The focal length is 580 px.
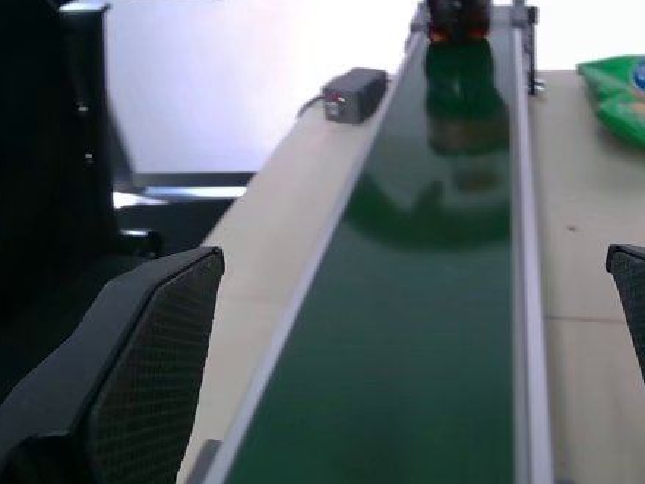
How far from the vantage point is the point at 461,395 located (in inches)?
7.21

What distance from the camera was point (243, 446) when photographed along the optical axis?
182 mm

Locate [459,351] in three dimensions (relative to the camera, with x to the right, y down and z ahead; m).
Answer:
(0.047, 0.038, 0.198)

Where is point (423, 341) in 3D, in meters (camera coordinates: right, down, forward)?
(0.036, 0.035, 0.205)

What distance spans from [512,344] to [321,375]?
0.07 m

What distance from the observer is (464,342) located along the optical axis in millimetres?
201

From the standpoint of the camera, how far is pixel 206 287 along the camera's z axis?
3.81 inches

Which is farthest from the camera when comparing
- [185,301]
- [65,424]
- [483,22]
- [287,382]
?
[483,22]

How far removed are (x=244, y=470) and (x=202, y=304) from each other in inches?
3.90

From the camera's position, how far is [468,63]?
449 millimetres

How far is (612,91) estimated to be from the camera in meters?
0.42

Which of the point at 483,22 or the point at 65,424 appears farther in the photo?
the point at 483,22

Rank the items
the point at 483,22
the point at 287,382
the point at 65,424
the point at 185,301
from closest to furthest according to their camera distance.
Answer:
the point at 65,424
the point at 185,301
the point at 287,382
the point at 483,22

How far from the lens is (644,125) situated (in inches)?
15.32

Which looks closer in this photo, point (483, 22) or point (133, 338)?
point (133, 338)

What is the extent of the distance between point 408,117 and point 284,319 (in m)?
0.21

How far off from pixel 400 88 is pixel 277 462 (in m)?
0.32

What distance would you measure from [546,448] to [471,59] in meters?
0.36

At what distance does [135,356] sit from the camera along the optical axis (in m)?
0.07

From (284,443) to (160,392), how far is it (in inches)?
4.42

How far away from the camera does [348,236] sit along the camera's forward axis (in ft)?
0.88

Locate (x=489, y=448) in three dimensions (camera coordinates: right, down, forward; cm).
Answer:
(4.8, 5.9, 16.6)
